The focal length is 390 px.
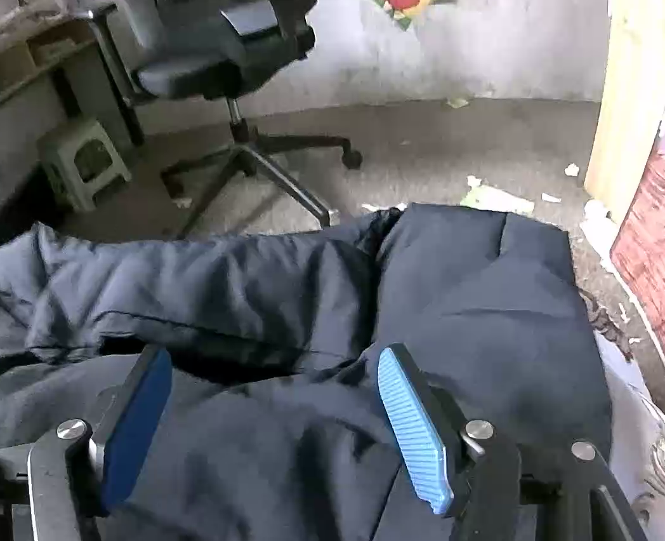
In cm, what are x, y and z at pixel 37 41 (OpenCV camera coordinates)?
(-93.7, -75.5, 83.6)

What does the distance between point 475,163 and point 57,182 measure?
1.572 meters

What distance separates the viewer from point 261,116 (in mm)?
1638

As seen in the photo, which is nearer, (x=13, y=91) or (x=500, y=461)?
(x=500, y=461)

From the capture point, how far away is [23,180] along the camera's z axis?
1.159 meters

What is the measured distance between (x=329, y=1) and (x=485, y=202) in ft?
3.248

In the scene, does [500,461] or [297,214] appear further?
[297,214]

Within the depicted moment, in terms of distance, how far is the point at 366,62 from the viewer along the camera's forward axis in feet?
4.910

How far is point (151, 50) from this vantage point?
0.636 m

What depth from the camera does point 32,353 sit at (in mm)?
221

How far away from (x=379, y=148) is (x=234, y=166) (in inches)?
21.60

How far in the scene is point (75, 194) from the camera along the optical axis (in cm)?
120.3

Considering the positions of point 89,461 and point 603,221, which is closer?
point 89,461

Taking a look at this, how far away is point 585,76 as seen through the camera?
1484mm

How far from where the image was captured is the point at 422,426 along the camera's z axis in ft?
0.281

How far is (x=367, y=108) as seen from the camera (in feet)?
5.190

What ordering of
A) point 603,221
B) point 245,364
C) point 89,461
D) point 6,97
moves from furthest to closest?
point 603,221 → point 6,97 → point 245,364 → point 89,461

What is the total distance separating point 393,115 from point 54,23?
137.8 cm

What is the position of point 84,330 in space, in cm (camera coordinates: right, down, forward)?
(-17.7, 4.6, 24.0)

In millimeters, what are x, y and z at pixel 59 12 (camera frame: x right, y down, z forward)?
(-1062, -1057, 1032)

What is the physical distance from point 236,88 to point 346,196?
49.9cm

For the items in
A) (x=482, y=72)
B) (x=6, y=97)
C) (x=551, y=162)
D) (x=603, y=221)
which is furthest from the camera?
(x=482, y=72)

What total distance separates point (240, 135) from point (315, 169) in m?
0.314
